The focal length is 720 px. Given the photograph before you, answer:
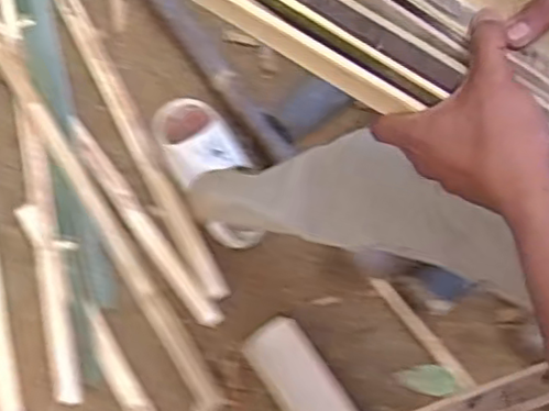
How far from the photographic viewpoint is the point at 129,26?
1313 millimetres

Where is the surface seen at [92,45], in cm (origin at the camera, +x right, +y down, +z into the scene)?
(-34.0, -30.0, 129.4)

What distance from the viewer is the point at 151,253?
48.33 inches

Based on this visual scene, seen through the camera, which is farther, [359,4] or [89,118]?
[89,118]

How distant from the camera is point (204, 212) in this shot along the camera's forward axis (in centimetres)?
106.3

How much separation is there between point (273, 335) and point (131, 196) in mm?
342

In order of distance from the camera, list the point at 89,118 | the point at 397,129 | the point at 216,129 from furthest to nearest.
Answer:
the point at 89,118 → the point at 216,129 → the point at 397,129

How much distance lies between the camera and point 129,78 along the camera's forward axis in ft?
4.225

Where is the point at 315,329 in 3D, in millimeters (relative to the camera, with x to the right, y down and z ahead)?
(66, 211, 1273)

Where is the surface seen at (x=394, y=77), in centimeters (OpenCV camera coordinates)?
(7.6, -8.4, 47.1)

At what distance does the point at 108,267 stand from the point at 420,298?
1.733ft

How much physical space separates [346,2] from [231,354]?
869 mm

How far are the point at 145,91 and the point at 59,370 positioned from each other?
1.658 ft

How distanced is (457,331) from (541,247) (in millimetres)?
897

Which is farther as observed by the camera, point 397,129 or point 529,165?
point 397,129

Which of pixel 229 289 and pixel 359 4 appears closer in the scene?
pixel 359 4

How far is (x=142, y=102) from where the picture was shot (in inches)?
50.08

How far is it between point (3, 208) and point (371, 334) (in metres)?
0.677

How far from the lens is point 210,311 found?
1.225 meters

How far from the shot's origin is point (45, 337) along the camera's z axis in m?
1.176

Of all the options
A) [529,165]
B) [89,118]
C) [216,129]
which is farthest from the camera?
[89,118]

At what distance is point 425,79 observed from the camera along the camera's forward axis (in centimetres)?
46.2

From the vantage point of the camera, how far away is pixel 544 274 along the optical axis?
412mm
